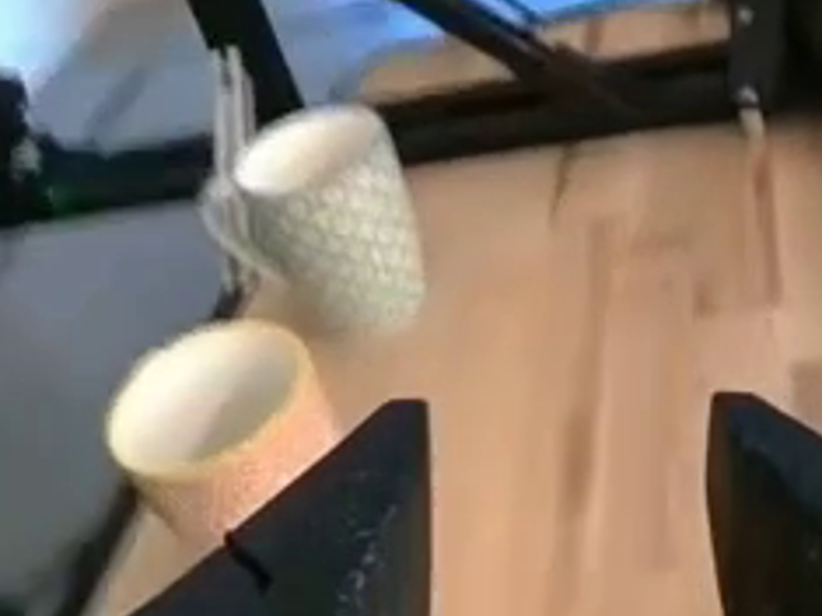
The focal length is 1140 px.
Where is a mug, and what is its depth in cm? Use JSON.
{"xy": [309, 208], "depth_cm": 56.9}
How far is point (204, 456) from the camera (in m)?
0.474
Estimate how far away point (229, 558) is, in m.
0.072
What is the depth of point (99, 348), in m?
2.284
